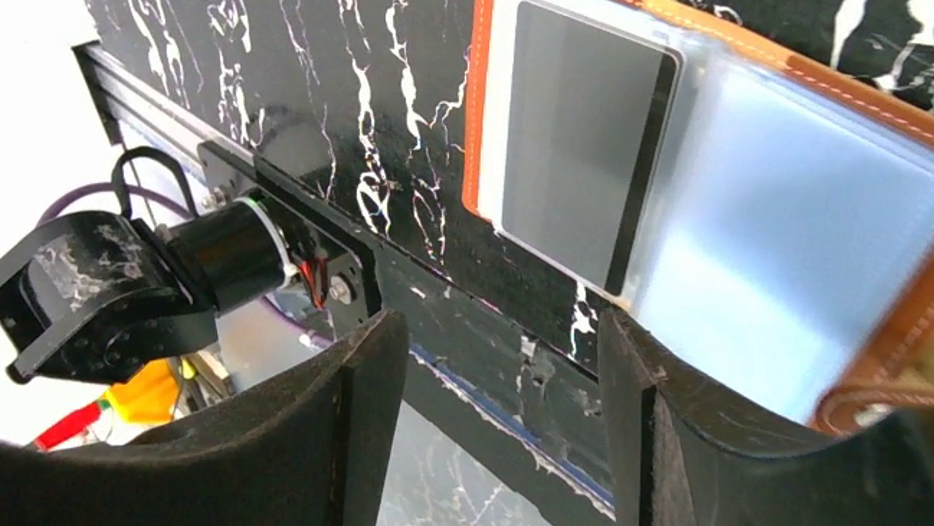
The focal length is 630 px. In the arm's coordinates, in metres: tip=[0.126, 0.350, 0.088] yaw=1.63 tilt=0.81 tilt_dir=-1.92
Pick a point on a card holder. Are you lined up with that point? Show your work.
Card holder: pixel (782, 212)
Where the gripper would land if lowered straight down: (646, 225)
Error right in the image ≈ 0.039 m
Error up in the image ≈ 0.020 m
Image right, in the arm's axes = (cos(yaw), sin(yaw)) = (cos(1.63), sin(1.63)) = (-0.059, 0.998)
Image up, in the arm's axes = (-sin(yaw), cos(yaw)) = (-0.998, -0.059)
Move = error right × image right + error up × image up = 0.039 × (-0.059, 0.998) + 0.020 × (-0.998, -0.059) = (-0.022, 0.038) m
New position = tip + move = (0.126, 0.350) + (-0.022, 0.038) = (0.104, 0.388) m
Distance to move = √((-0.022)² + 0.038²) = 0.044 m
Lined up (within 0.02 m)? 0.044 ≥ 0.02, so no
